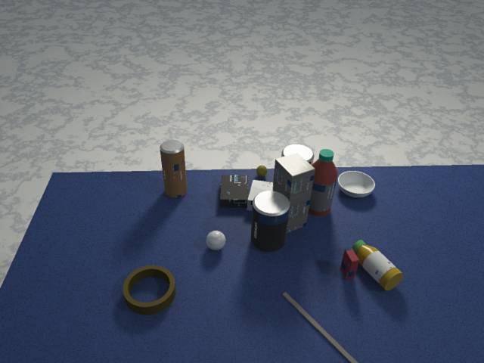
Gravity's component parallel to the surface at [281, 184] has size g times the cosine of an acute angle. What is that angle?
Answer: 0°
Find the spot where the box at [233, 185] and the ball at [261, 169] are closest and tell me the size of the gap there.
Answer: 3.4 cm
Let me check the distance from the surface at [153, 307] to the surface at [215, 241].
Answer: 17.9 cm
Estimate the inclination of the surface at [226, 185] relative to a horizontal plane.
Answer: 0°
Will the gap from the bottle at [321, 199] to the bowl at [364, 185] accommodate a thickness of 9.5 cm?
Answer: Nope
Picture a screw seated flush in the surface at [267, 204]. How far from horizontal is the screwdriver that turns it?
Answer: 90°
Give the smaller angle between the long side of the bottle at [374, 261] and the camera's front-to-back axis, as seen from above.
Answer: 30°
